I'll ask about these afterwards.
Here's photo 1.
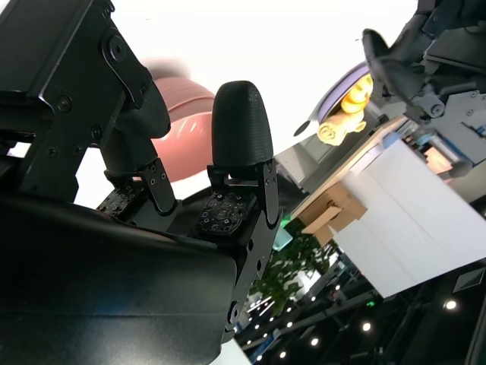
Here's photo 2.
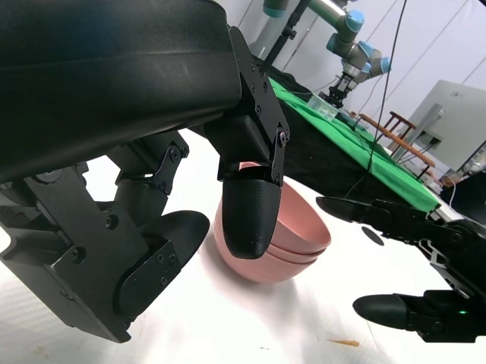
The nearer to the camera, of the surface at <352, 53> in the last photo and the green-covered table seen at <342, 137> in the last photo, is the green-covered table seen at <342, 137> in the last photo.
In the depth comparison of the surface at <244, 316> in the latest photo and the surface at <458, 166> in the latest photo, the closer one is the surface at <244, 316> in the latest photo.
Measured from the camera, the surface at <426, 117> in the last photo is 155 cm away.
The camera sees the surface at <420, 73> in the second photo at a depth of 204 cm.
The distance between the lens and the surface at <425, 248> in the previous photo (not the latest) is 217 cm.
